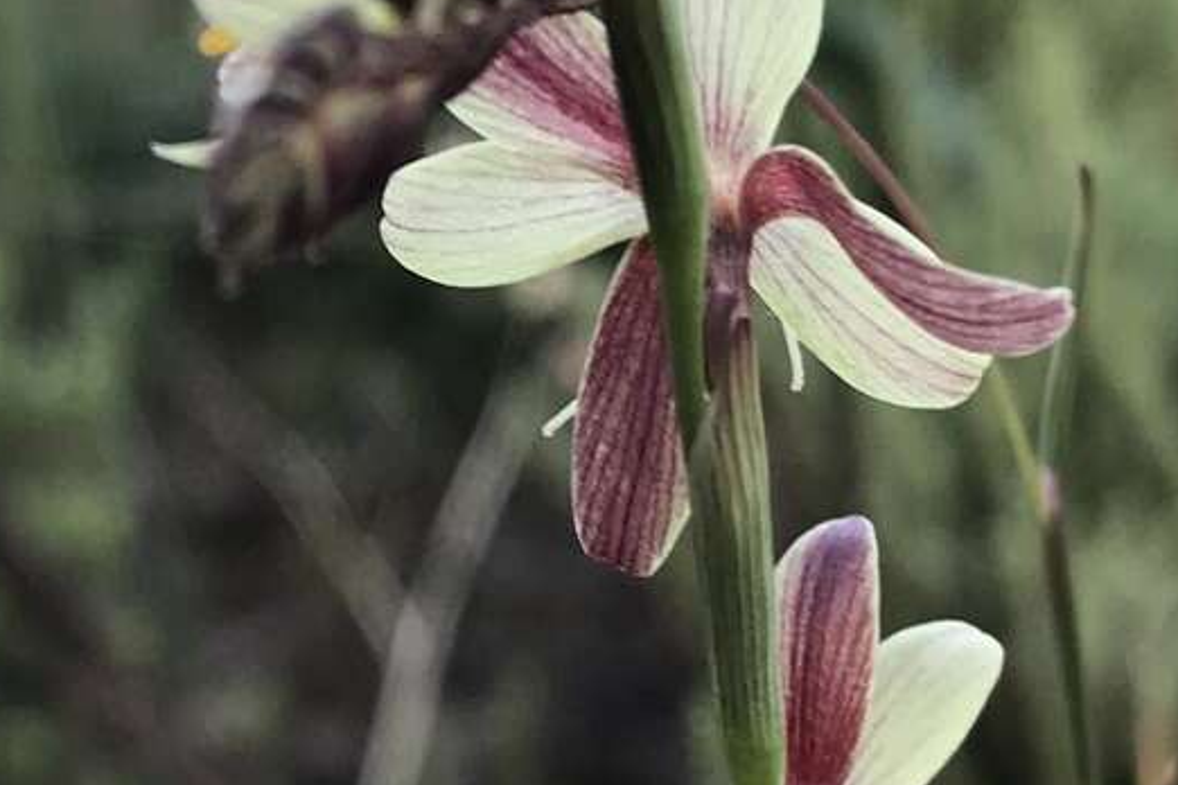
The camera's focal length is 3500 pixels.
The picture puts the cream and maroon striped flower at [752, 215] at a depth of 14.2 cm.
